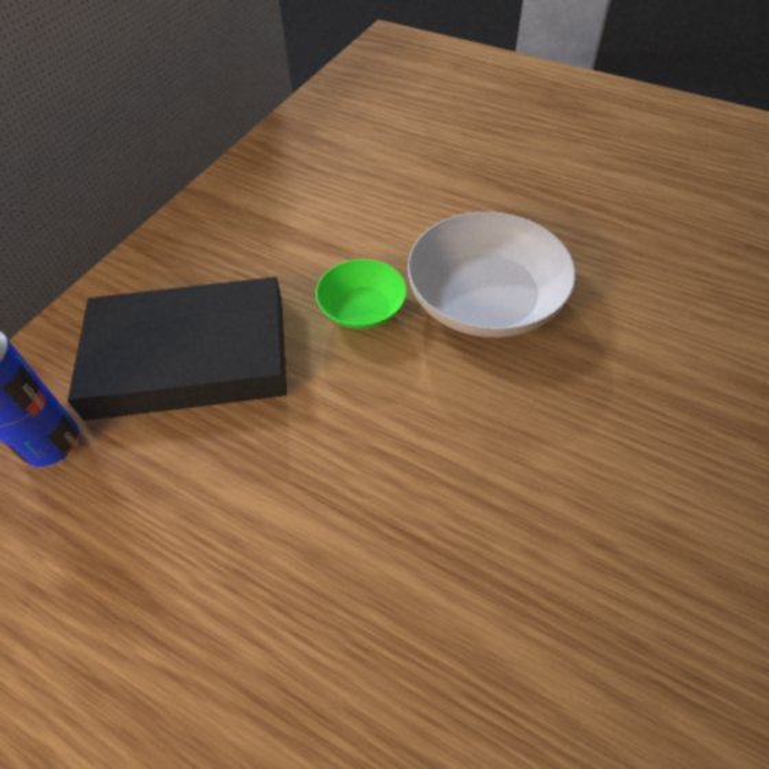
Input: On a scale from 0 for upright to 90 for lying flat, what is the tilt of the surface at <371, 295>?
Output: 89 deg
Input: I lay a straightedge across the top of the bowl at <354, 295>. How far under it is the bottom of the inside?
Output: 0.9 inches
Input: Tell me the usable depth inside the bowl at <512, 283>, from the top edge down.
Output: 1.3 inches
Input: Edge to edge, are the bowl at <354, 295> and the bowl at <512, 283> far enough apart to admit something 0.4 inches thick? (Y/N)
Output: N
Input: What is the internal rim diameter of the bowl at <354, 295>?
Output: 3.5 inches
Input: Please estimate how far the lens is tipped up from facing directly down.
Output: 35 deg
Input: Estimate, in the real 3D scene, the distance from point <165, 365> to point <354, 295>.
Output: 8.0 inches
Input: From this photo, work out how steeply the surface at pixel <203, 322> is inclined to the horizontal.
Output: 0 deg
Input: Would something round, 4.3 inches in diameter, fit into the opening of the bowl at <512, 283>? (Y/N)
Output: Y
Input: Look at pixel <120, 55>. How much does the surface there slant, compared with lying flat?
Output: 90 deg
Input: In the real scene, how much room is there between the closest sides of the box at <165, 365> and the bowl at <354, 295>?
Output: 1.5 inches
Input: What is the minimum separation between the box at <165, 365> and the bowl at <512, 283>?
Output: 5.2 inches
